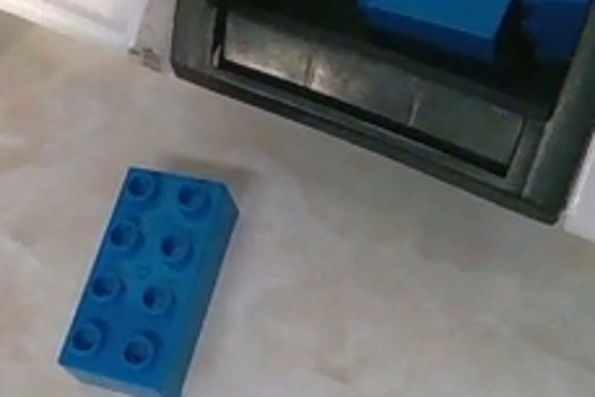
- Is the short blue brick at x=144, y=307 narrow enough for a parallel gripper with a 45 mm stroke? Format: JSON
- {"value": true}
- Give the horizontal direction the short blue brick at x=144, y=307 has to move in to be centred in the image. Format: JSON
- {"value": "right"}
